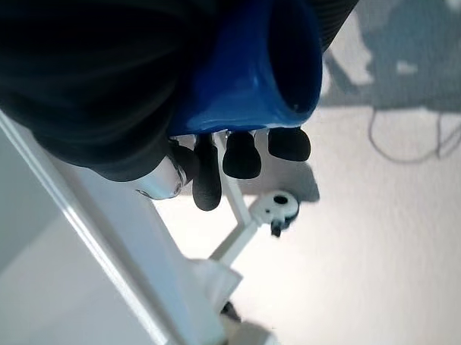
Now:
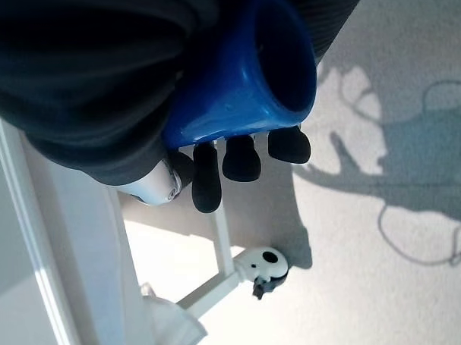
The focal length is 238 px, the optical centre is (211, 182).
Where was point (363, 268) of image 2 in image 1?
[366, 191]
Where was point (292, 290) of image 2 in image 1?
[305, 223]
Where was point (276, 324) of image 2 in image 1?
[294, 251]
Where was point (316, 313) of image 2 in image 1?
[327, 236]
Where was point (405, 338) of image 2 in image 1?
[408, 242]
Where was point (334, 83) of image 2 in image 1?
hidden
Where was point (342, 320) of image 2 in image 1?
[351, 237]
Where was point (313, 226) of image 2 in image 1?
[316, 162]
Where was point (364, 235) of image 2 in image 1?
[365, 162]
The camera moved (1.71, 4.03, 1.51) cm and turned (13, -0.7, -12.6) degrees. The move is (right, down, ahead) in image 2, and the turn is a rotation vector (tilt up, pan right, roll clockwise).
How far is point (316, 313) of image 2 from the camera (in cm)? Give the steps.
Match in image 1: (327, 236)
Lens distortion: small
Corrected for the turn = (327, 236) rotated by (-13, 0.7, 12.6) degrees = (320, 325)
Parallax in y = 325 - 313 = 12 px
Pixels from centre = 325 - 182 = 143 px
Depth = (focal length · move down - pixels from centre · move ahead) / parallax = (238 · 4.03 - 143 · 1.51) / 12 = (959.14 - 215.93) / 12 = 743.21 / 12 = 61.9 cm
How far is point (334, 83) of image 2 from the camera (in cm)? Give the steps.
Match in image 1: hidden, so can't triangulate
Depth ≈ 48.9 cm
